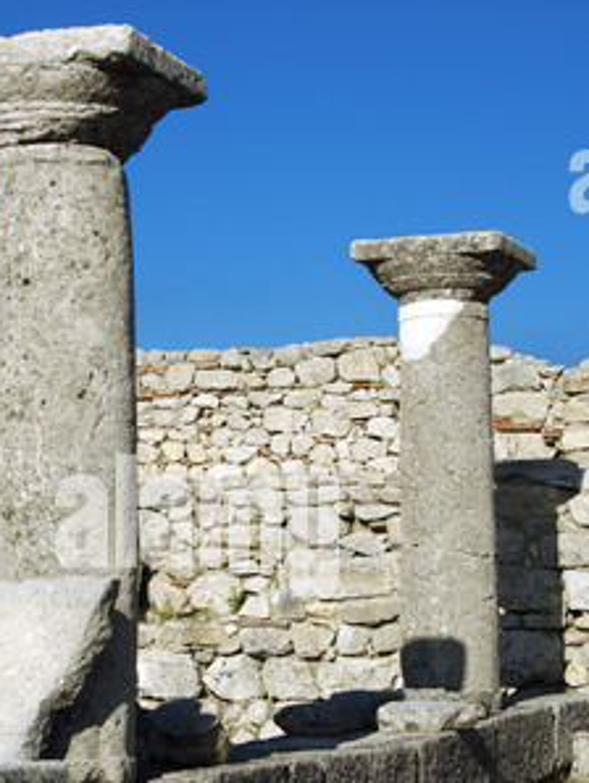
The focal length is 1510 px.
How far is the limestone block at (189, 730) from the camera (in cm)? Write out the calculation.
Edge pixels: (138, 734), (227, 734)
Real size ≈ 31.7 cm
Apparent size = 227 − 138 = 89 px
Depth = focal length × real size / apparent size = 1510 × 31.7 / 89 = 537.8 cm
